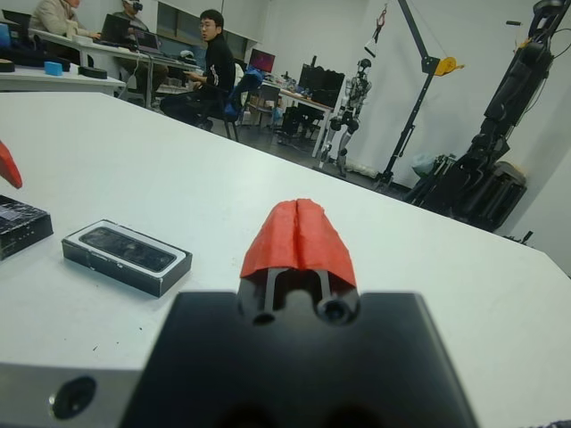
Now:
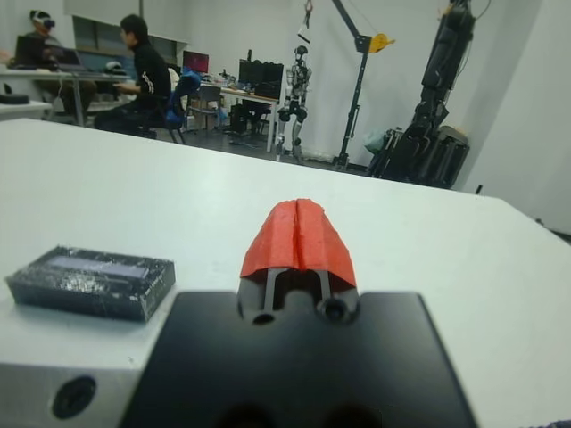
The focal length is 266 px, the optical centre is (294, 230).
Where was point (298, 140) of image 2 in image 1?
[344, 150]
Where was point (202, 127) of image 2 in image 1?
[255, 124]
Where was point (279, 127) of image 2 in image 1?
[329, 134]
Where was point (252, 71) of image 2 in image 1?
[312, 77]
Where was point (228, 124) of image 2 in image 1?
[281, 124]
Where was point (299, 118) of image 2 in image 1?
[350, 129]
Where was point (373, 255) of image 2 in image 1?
[386, 282]
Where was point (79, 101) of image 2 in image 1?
[151, 82]
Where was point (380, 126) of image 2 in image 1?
[433, 150]
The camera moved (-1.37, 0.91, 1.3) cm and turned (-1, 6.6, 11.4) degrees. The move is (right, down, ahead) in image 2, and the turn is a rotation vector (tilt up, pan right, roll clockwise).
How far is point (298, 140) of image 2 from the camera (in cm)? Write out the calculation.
Match in image 1: (344, 150)
Lens distortion: small
Corrected for the turn = (344, 150) rotated by (1, -6.6, -11.4) degrees = (296, 141)
Parallax in x = 296 − 298 = -2 px, too small to triangulate
Depth ≈ 326.1 cm
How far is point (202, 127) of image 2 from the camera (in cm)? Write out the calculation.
Match in image 1: (255, 124)
Lens distortion: small
Corrected for the turn = (255, 124) rotated by (1, -6.6, -11.4) degrees = (201, 129)
Parallax in y = 129 − 127 = 2 px, too small to triangulate
Depth ≈ 400.2 cm
